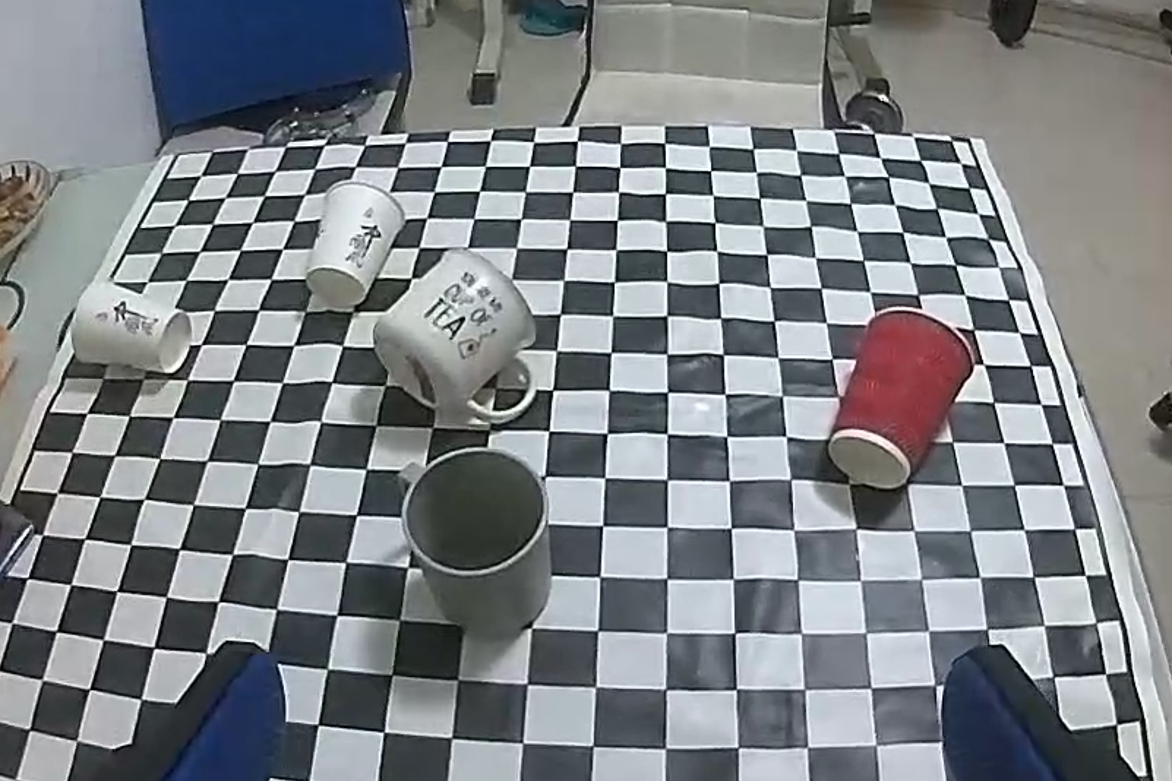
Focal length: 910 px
With x increasing rightward in the image, would sorting the list [the grey cup at (474,506), the red cup at (906,380)] by ascending x leave it unchanged?
(A) no
(B) yes
B
Pushing the red cup at (906,380) from its left side in the image, would it travel toward the edge or the middle of the photo?
(A) the edge
(B) the middle
A
